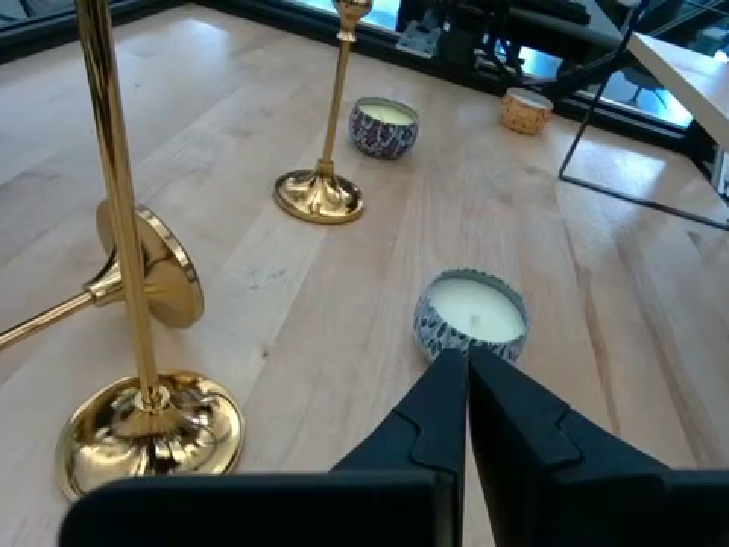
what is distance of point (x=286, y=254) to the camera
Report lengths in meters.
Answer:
About 0.316 m from the camera.
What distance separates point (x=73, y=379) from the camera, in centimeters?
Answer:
22.6 cm, roughly.
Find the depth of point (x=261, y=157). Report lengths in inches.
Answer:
It's about 15.8 in away.
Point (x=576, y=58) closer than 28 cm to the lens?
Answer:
No.
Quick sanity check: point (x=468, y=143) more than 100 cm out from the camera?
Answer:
No.
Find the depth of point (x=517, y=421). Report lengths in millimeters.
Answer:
It's about 68 mm away.
